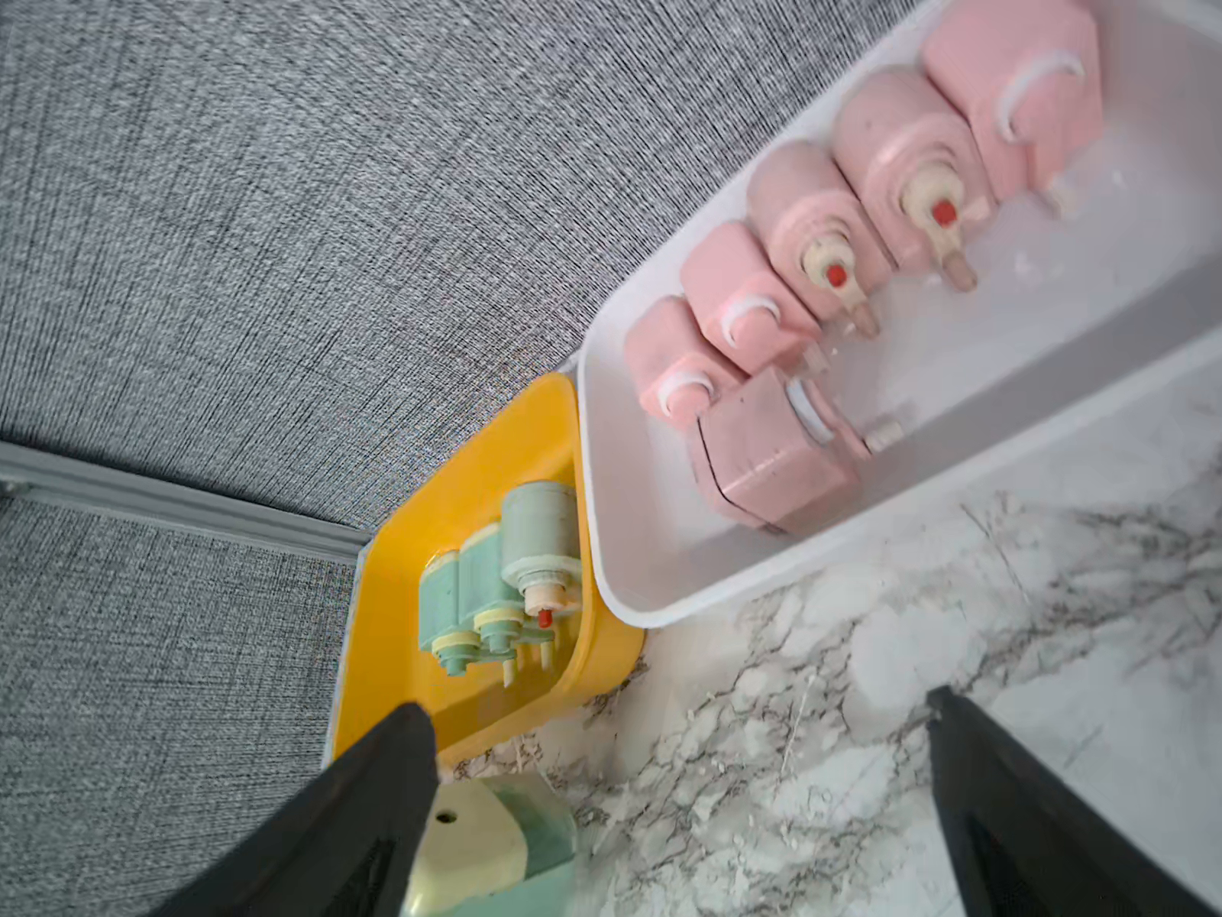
Length of the pink sharpener at (827, 253)? (Unit: inches) Format: JSON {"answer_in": 4.7}
depth of the pink sharpener at (827, 253)
(Unit: inches) Format: JSON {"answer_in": 10.8}
